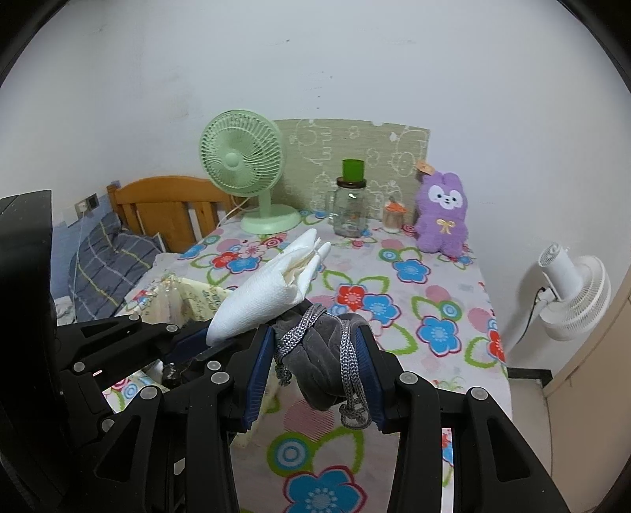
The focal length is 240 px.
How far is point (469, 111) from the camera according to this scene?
42.9 centimetres

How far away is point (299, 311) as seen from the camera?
131 millimetres

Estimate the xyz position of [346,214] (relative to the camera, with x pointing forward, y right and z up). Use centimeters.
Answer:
(56.2, 7.7, 13.3)

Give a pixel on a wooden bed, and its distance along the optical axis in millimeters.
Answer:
(166, 209), 904 millimeters

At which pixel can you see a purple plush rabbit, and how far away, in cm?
(442, 213), 50.6 cm

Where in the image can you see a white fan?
[568,296]

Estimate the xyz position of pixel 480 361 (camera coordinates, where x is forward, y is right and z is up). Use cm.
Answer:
(29.1, 25.8, -14.0)

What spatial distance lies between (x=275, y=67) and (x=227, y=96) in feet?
0.617

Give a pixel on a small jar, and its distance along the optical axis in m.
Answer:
(393, 217), 0.595 m

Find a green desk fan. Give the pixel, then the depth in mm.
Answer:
[245, 166], 484 mm

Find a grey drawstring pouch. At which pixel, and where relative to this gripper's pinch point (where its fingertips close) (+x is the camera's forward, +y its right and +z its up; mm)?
(322, 361), offset (-18, 3, -7)

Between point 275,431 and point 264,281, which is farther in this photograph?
point 275,431

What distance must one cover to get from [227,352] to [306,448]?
188mm

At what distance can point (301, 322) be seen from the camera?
0.123 metres

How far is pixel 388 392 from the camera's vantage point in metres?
0.071

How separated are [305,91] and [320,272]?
50.3 centimetres

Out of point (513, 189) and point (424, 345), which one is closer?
point (424, 345)

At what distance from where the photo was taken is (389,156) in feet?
1.914

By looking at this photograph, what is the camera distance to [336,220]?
58.7 centimetres

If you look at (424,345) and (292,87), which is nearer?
(424,345)

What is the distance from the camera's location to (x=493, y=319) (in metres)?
0.357

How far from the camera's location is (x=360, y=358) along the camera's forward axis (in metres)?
0.100

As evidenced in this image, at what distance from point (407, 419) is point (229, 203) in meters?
0.838
